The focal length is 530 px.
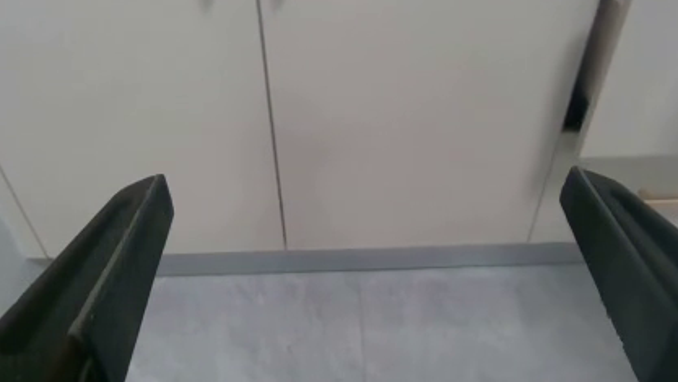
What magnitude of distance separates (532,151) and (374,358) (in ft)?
1.336

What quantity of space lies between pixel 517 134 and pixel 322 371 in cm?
47.1

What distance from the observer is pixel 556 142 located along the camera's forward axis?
778 millimetres

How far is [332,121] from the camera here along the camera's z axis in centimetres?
74.0

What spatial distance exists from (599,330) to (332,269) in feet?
1.557

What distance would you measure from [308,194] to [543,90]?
0.366m

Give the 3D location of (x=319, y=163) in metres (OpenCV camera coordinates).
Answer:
(-0.029, -0.040, 0.784)

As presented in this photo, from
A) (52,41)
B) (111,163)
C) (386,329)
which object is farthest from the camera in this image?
(386,329)

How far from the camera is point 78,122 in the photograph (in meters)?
0.715

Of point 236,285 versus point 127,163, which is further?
point 236,285

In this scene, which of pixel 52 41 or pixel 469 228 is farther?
pixel 469 228

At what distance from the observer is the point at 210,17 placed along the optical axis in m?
0.637

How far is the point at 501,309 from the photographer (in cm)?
93.4

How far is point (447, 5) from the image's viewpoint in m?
0.645

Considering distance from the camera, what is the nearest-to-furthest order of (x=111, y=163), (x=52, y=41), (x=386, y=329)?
1. (x=52, y=41)
2. (x=111, y=163)
3. (x=386, y=329)

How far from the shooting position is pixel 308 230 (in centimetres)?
87.2

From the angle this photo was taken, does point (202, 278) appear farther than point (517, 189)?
Yes

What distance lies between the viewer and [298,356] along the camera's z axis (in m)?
0.863

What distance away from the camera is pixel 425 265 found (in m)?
1.010

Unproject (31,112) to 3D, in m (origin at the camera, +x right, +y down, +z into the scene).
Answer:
(-0.409, -0.104, 0.701)

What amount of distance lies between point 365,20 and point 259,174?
27.4 centimetres

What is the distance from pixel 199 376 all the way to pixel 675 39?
2.723 ft

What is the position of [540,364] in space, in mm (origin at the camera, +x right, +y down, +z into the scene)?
(325, 281, 847)
